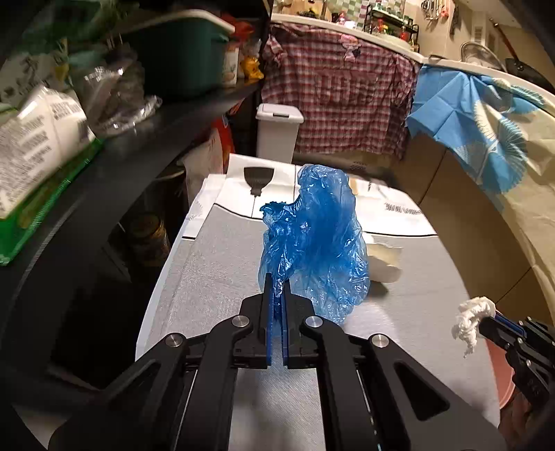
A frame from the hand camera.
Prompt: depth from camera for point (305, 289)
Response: About 4.9 inches

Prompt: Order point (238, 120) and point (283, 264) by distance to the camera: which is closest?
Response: Point (283, 264)

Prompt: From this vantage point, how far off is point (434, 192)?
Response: About 29.3 inches

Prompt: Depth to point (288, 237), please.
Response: About 4.5 inches

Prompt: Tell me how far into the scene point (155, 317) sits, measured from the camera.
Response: About 7.0 inches

